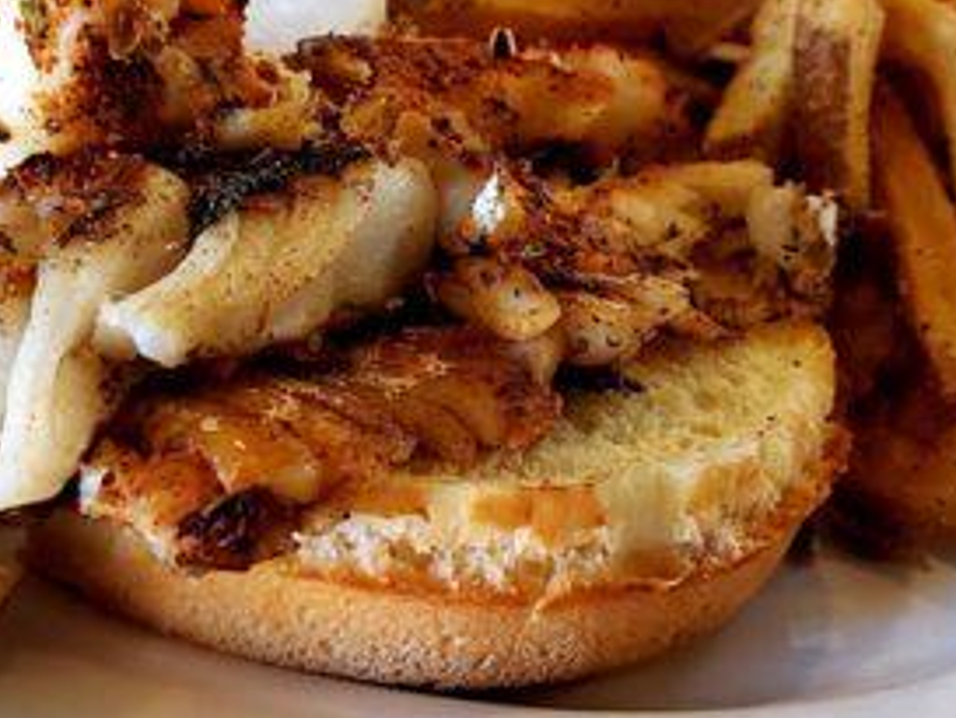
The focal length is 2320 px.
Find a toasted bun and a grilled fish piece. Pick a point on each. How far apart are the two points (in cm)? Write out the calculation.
Toasted bun: at (516, 565), depth ≈ 27.4 cm
Grilled fish piece: at (306, 436), depth ≈ 26.2 cm
Gap in the image plane ≈ 2.9 cm
Depth gap = 27.4 − 26.2 = 1.2 cm
Distance = √(gap in the image plane² + depth gap²) = √(2.9² + 1.2²) = 3.1 cm
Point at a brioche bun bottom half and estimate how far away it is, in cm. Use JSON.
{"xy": [418, 614], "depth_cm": 27.3}
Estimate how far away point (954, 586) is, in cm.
33.0
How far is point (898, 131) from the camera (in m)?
0.364
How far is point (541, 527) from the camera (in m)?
0.274
